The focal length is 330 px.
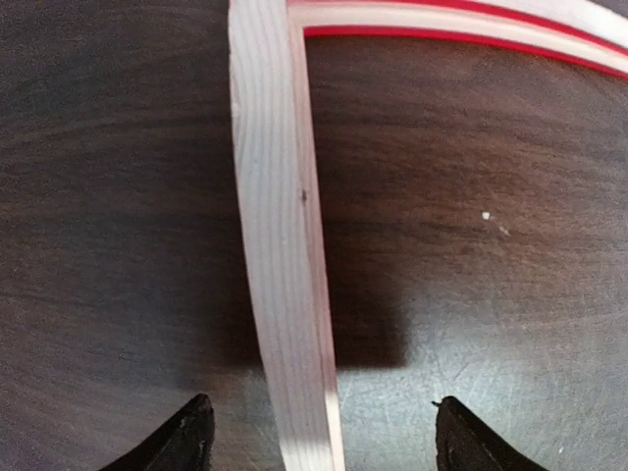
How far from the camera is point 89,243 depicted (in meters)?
0.09

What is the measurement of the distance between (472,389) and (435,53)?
12.4 centimetres

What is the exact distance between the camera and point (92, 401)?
0.10 meters

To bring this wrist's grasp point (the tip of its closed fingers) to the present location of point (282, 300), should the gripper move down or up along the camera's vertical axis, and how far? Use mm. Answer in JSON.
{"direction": "up", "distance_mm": 40}

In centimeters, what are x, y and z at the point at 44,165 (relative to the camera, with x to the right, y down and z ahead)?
(-9.8, -2.8, 8.6)

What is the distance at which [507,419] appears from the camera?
119mm

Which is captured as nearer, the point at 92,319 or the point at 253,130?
the point at 253,130

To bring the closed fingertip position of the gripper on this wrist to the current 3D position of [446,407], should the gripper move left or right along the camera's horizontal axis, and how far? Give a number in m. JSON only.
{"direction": "right", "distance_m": 0.036}

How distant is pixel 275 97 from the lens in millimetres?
70

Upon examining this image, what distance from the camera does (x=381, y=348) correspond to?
0.11 meters

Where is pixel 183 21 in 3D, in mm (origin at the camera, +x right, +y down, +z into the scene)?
(-45, -73, 84)

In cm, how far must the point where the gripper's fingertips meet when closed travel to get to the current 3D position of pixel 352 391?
1.8

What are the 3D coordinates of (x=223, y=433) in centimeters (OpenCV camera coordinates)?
(-3.7, 7.1, 10.7)

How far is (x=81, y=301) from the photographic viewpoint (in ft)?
0.31

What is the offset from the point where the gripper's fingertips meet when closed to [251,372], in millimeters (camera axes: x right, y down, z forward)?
(-25, -10, 11)

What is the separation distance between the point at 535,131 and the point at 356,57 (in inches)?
2.77

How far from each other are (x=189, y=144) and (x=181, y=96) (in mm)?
16

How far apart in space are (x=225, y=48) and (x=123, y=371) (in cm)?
11.6

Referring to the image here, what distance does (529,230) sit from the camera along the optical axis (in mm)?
105

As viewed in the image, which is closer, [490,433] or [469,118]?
[490,433]

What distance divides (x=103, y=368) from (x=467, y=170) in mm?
147

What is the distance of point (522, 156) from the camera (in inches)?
3.96

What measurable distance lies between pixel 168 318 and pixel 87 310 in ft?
0.11

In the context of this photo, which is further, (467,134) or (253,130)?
(467,134)

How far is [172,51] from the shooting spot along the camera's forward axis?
8.6 cm
